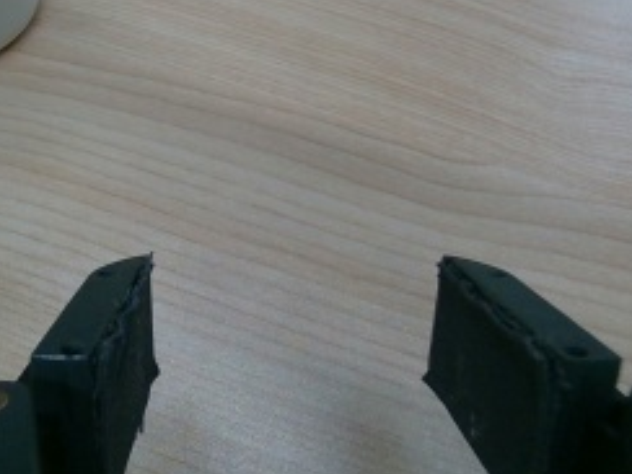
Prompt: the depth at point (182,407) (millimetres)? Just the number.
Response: 123

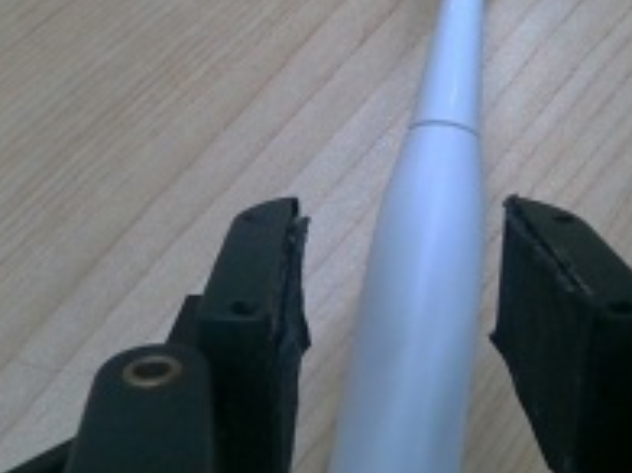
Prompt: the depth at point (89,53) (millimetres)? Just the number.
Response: 176

